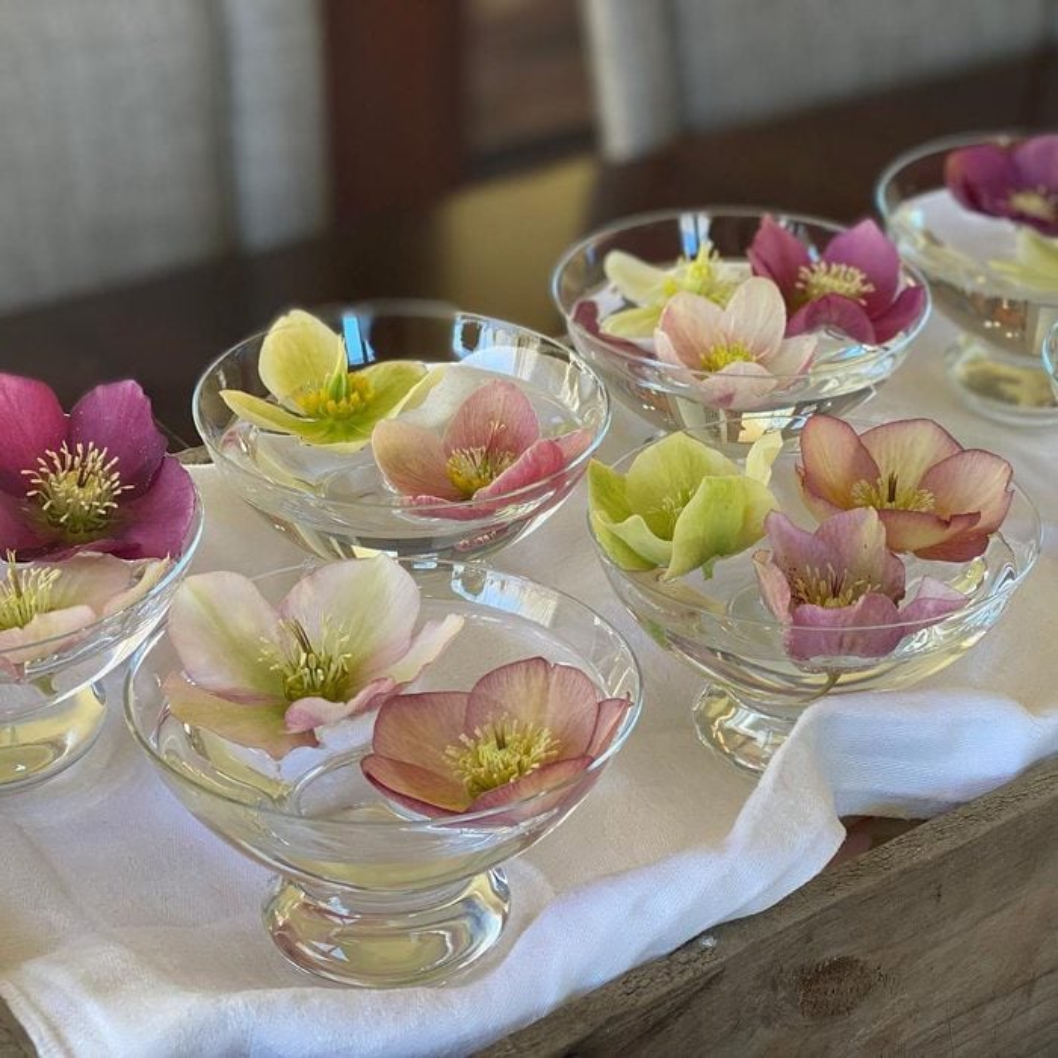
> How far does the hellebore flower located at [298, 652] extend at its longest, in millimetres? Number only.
73
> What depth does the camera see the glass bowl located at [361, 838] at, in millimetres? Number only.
595
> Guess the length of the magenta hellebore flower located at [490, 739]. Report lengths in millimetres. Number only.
65
